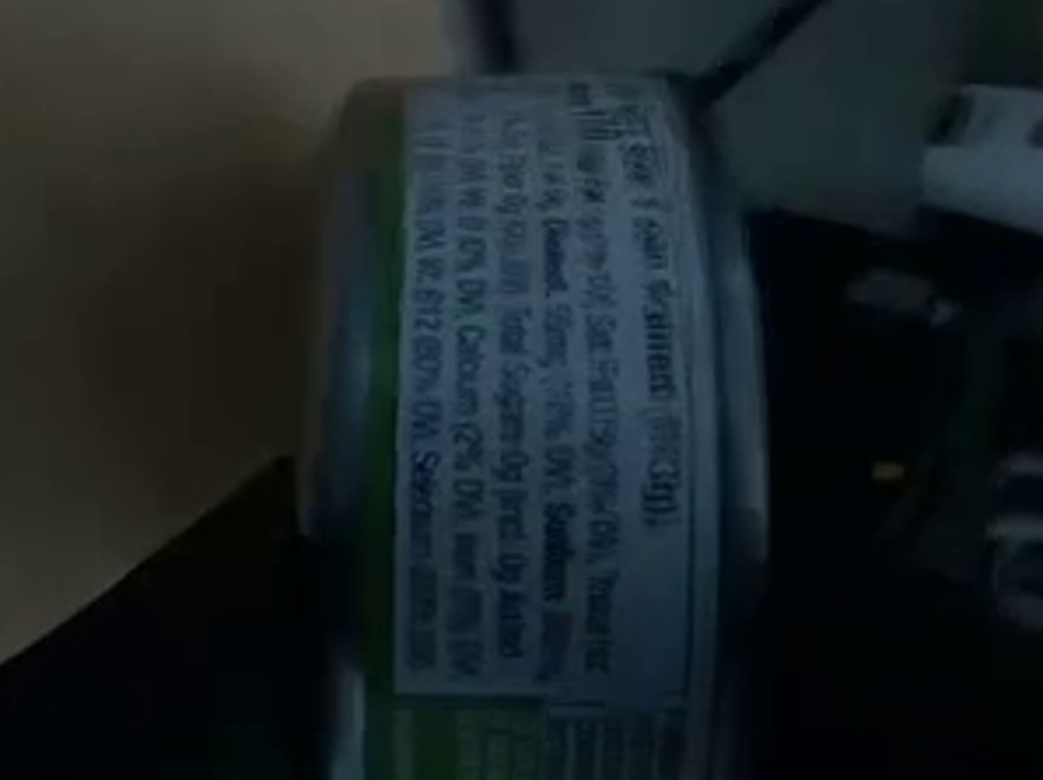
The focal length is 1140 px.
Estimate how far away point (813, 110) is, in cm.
233.1
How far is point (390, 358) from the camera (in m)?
0.085
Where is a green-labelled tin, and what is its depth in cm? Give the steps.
Location: (540, 491)
Endpoints: (302, 500), (764, 500)
Apparent size = 764 − 302 = 462 px
Actual size ≈ 3.4 cm
Depth = focal length × actual size ÷ apparent size = 1140 × 3.4 ÷ 462 = 8.4 cm
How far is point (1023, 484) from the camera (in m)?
2.634
